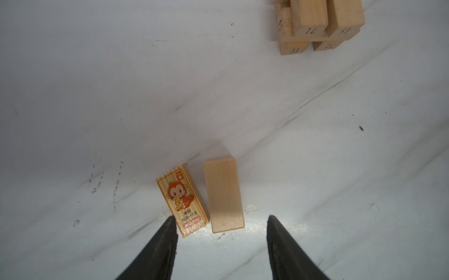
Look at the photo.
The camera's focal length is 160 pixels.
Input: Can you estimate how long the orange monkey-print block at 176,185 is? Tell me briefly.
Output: Best guess, 59 mm.
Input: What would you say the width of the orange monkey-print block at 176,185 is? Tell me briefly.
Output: Around 31 mm across.
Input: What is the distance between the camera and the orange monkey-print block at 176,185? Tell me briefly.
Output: 153 mm, roughly.
